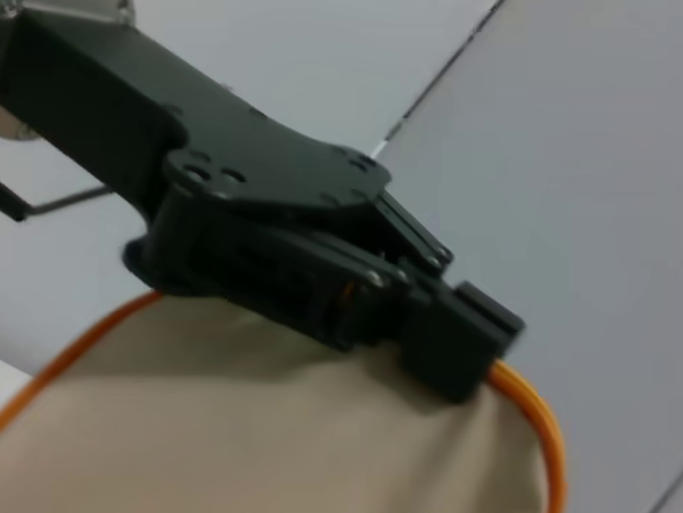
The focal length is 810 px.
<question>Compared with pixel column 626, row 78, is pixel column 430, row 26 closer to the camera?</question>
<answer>No</answer>
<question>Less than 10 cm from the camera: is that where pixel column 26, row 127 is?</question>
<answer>No</answer>
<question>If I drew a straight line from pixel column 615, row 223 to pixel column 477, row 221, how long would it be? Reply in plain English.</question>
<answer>The distance from pixel column 615, row 223 to pixel column 477, row 221 is 10.8 cm.</answer>
